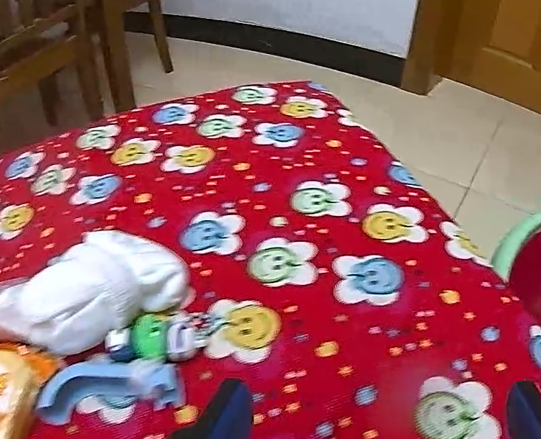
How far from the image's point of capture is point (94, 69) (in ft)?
4.102

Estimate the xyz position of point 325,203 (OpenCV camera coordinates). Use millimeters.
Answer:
(35, -10, 282)

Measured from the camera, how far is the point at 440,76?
1638 mm

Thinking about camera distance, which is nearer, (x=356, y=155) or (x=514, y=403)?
(x=514, y=403)

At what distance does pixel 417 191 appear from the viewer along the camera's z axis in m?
0.285

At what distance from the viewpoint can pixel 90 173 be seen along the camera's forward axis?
0.326 meters

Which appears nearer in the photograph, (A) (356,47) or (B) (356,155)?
(B) (356,155)

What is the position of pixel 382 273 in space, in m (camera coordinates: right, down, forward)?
(0.061, 0.029, 0.234)

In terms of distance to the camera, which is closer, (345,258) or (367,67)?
(345,258)

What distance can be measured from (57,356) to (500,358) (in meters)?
0.225

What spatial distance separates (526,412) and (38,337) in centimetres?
20.3

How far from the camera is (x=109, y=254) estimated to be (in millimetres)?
208

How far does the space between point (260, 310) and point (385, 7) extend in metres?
1.551

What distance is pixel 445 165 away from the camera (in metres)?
1.252

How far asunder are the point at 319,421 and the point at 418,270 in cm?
10.3

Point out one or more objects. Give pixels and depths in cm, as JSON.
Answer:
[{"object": "small green-white toy", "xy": [155, 337], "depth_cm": 19.6}, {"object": "red smiley tablecloth", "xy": [376, 340], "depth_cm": 20.2}, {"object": "white crumpled cloth", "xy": [95, 290], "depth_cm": 19.7}]

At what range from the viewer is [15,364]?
0.600ft

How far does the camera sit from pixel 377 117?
1456mm
